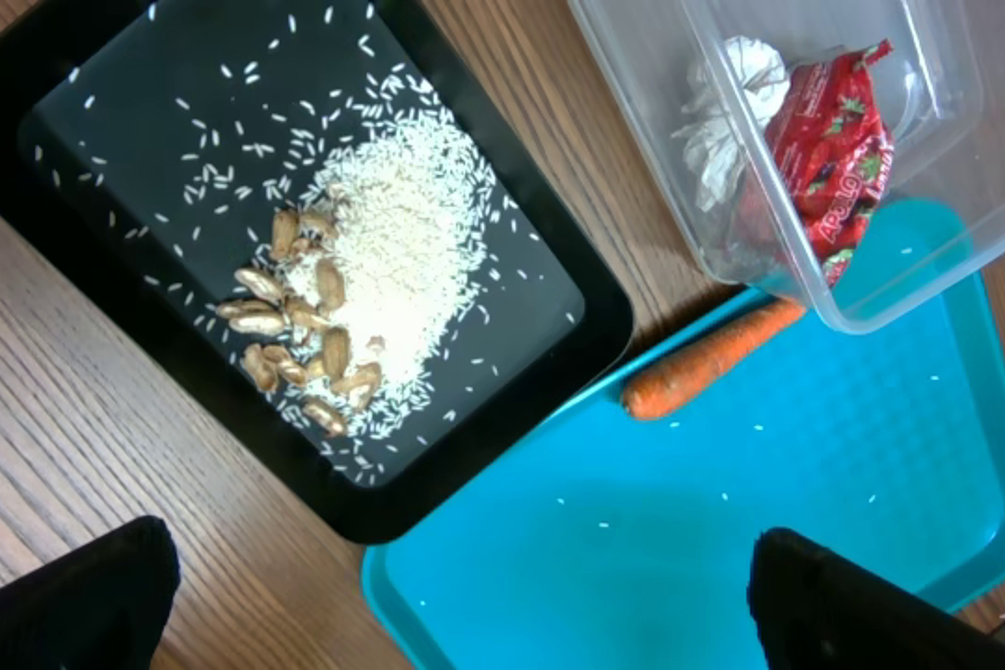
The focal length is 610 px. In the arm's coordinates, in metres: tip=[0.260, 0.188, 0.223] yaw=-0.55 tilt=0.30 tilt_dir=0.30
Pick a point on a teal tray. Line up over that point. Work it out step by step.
Teal tray: pixel (572, 568)
Where the gripper would land: (377, 303)
Offset right in the image ≈ 0.117 m
Offset up in the image ≈ -0.171 m
Image right, in the arm's axes = (cos(yaw), sin(yaw)) = (cos(-0.55), sin(-0.55)) = (0.853, -0.523)
Image up, in the arm's axes = (-sin(yaw), cos(yaw)) = (0.523, 0.853)
Move = offset right * image right + offset up * image up = 0.117 * (0.853, -0.523) + (-0.171) * (0.523, 0.853) = (0.010, -0.207) m
Goal = tip + move = (0.260, 0.188) + (0.010, -0.207) = (0.270, -0.019) m
Distance to move = sqrt(0.010^2 + (-0.207)^2) = 0.207 m
Lined up before the move (within 0.02 m)? 0.207 >= 0.02, so no
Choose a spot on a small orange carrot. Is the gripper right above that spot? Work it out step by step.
Small orange carrot: pixel (663, 388)
Where the gripper would land: (377, 303)
Offset right in the image ≈ 0.151 m
Offset up in the image ≈ -0.047 m
Image right, in the arm's axes = (cos(yaw), sin(yaw)) = (cos(-0.55), sin(-0.55)) = (0.853, -0.523)
Image up, in the arm's axes = (-sin(yaw), cos(yaw)) = (0.523, 0.853)
Move = offset right * image right + offset up * image up = 0.151 * (0.853, -0.523) + (-0.047) * (0.523, 0.853) = (0.104, -0.119) m
Goal = tip + move = (0.260, 0.188) + (0.104, -0.119) = (0.364, 0.069) m
Distance to move = sqrt(0.104^2 + (-0.119)^2) = 0.158 m
Lined up (within 0.02 m)? 0.158 >= 0.02, so no
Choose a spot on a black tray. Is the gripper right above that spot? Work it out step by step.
Black tray: pixel (10, 105)
Where the gripper would land: (377, 303)
Offset right in the image ≈ -0.155 m
Offset up in the image ≈ 0.089 m
Image right, in the arm's axes = (cos(yaw), sin(yaw)) = (cos(-0.55), sin(-0.55)) = (0.853, -0.523)
Image up, in the arm's axes = (-sin(yaw), cos(yaw)) = (0.523, 0.853)
Move = offset right * image right + offset up * image up = -0.155 * (0.853, -0.523) + 0.089 * (0.523, 0.853) = (-0.086, 0.157) m
Goal = tip + move = (0.260, 0.188) + (-0.086, 0.157) = (0.174, 0.345) m
Distance to move = sqrt((-0.086)^2 + 0.157^2) = 0.179 m
Lined up (within 0.02 m)? 0.179 >= 0.02, so no
